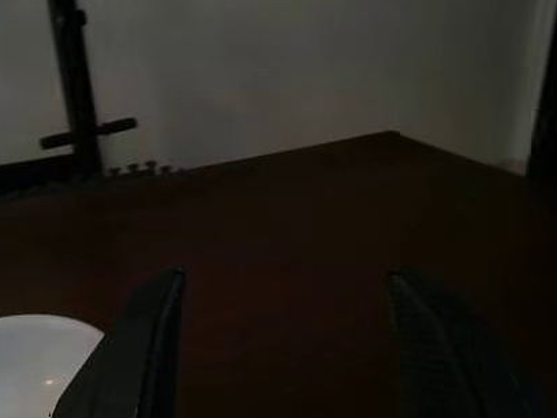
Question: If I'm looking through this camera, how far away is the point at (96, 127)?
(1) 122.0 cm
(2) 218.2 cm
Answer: 1

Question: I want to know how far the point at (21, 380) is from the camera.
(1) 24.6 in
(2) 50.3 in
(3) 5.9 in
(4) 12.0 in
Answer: 4

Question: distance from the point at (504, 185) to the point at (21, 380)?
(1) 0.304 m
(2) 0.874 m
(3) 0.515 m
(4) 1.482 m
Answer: 3

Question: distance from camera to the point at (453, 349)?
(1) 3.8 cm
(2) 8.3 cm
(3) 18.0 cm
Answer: 2

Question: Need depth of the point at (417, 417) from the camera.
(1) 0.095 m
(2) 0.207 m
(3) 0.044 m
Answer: 1

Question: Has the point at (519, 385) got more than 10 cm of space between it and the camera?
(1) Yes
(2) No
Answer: 2

